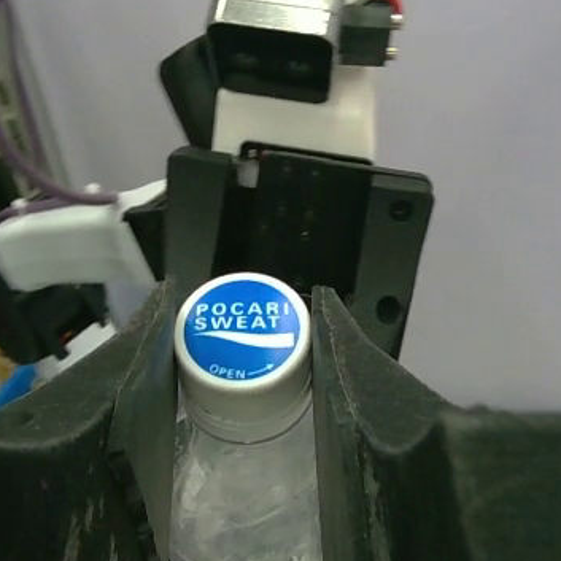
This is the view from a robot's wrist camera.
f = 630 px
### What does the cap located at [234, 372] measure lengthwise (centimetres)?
3.5 cm

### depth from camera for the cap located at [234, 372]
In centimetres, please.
11.8 cm

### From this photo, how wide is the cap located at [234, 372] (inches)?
0.8 in

